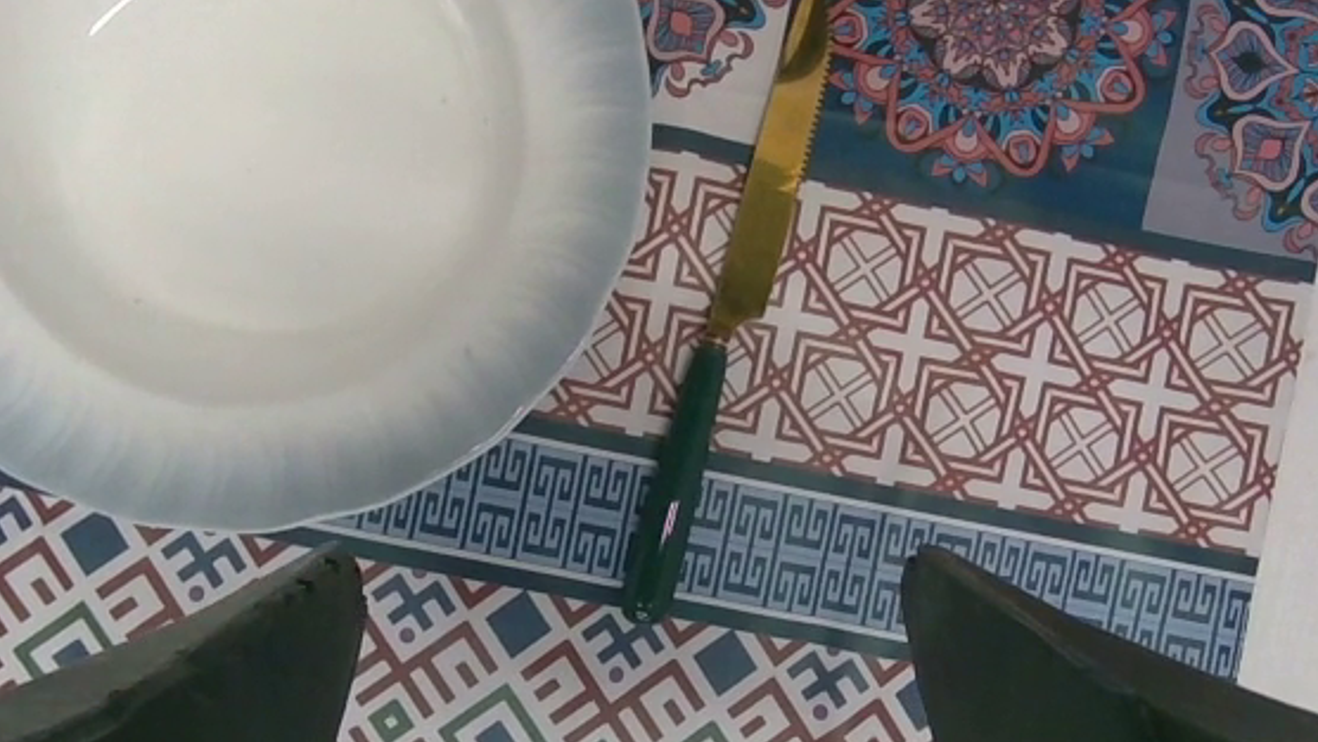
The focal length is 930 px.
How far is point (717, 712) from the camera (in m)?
0.27
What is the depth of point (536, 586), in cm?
27.0
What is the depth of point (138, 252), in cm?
25.4
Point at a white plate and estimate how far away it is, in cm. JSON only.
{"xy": [264, 169], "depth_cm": 25.7}
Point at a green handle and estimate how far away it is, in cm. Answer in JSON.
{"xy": [657, 553], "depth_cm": 26.4}
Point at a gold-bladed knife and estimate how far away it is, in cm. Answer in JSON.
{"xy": [769, 209], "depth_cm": 26.9}
